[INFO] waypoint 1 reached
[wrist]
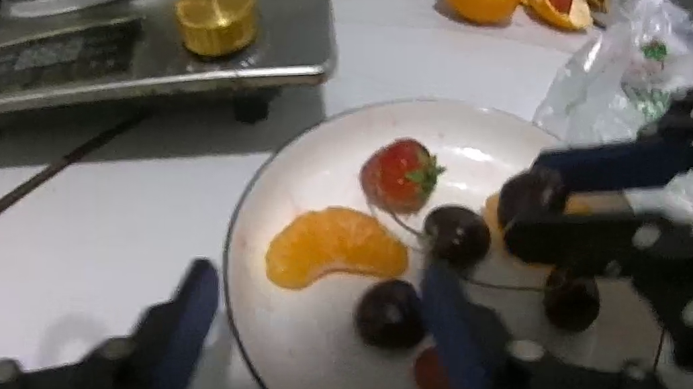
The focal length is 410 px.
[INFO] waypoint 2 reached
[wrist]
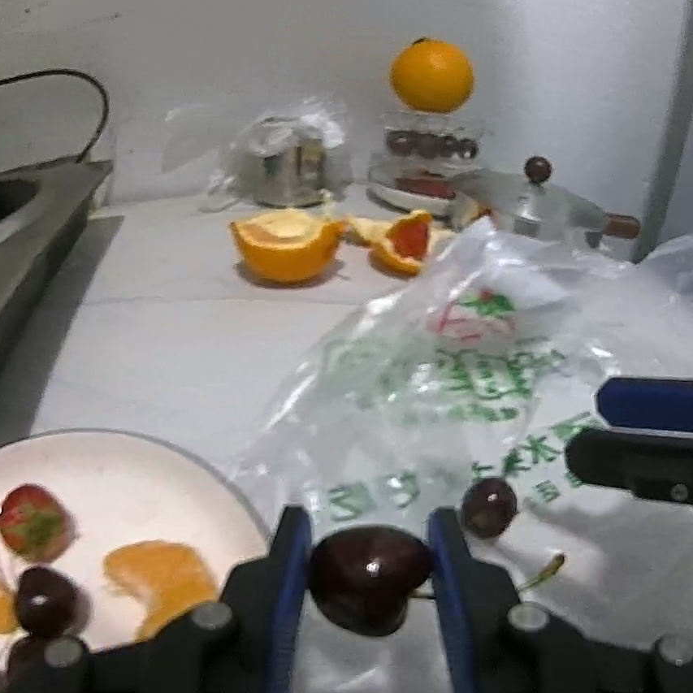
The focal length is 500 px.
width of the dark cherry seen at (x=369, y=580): 2.5 centimetres.
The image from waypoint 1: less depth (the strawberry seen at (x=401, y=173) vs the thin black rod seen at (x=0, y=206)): The strawberry.
